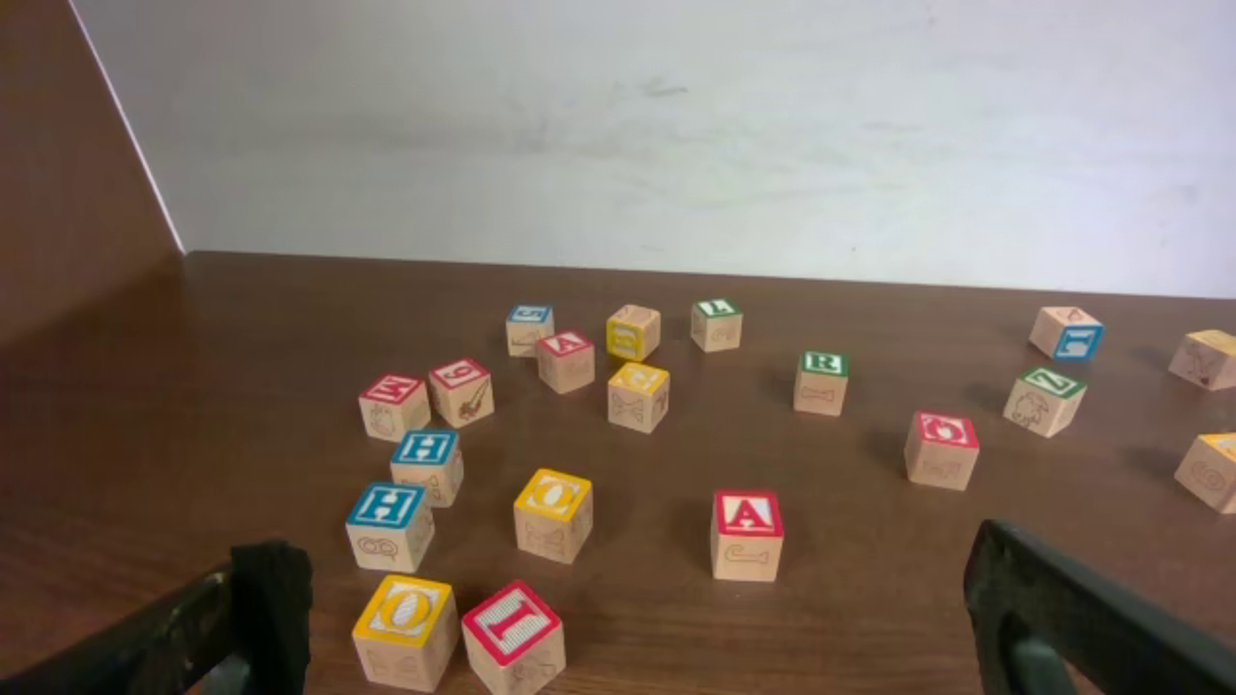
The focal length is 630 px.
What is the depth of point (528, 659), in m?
0.239
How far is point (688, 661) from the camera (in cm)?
26.5
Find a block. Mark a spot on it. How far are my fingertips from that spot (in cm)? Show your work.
Where the fingertips would meet: pixel (613, 571), depth ≈ 9.5 cm
Block: pixel (406, 634), depth ≈ 24.1 cm
Forward = object depth − fingertip depth = 24.1 − 9.5 = 14.6 cm
Right of the fingertips ≈ -8.2 cm
Down from the fingertips ≈ 7.6 cm
Straight-line distance = √(forward² + right² + down²) = √(14.6² + (-8.2)² + 7.6²) = 18.4 cm
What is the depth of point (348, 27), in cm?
54.3
